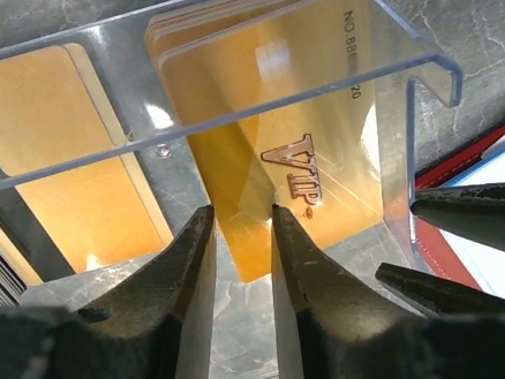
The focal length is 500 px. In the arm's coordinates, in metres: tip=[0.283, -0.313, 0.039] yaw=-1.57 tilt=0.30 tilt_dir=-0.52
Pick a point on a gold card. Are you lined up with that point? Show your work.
Gold card: at (292, 156)
Going straight down, the gripper lands at: (244, 216)
Error right in the picture ≈ 0.014 m
Error up in the picture ≈ 0.019 m
Picture right, in the arm's axes = (cos(yaw), sin(yaw)) = (cos(-1.57), sin(-1.57)) = (0.001, -1.000)
Picture up, in the arm's axes = (-sin(yaw), cos(yaw)) = (1.000, 0.001)
Move = error right · picture right + error up · picture up = 0.014 · (0.001, -1.000) + 0.019 · (1.000, 0.001) = (0.019, -0.014) m
Target = tip + move = (0.283, -0.313) + (0.019, -0.014) = (0.302, -0.327) m
Distance to move = √(0.019² + (-0.014)²) = 0.024 m
Lined up (within 0.02 m)? 0.024 ≥ 0.02, so no
